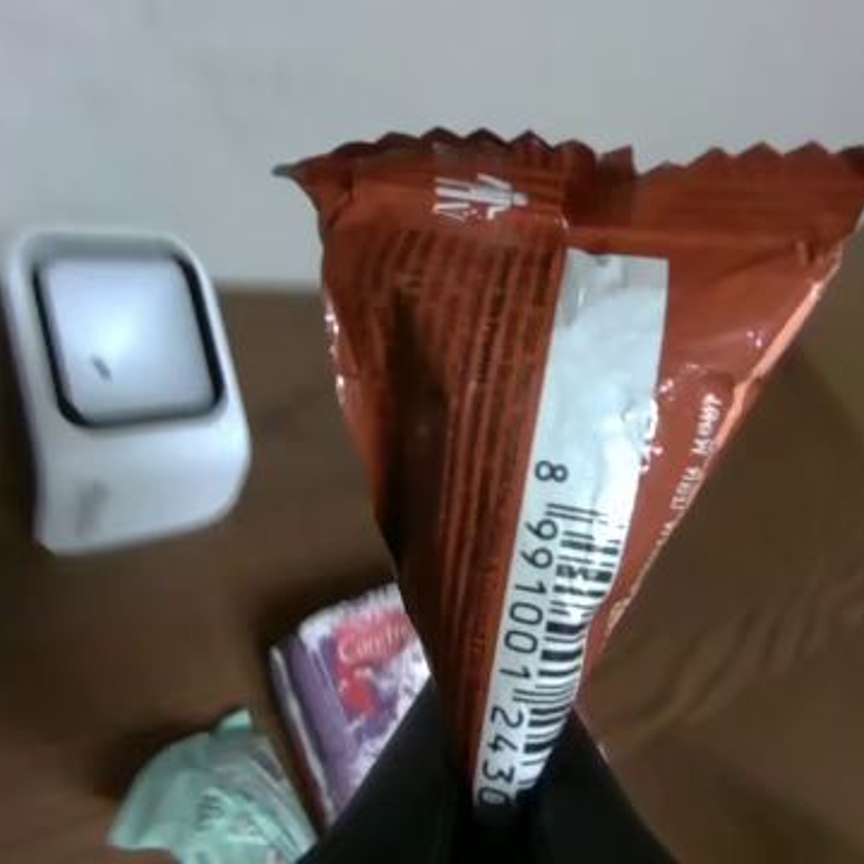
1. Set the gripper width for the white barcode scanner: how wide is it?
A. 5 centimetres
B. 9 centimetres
B
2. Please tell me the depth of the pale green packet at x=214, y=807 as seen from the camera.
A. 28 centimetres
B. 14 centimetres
A
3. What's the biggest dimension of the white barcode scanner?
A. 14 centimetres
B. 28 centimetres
A
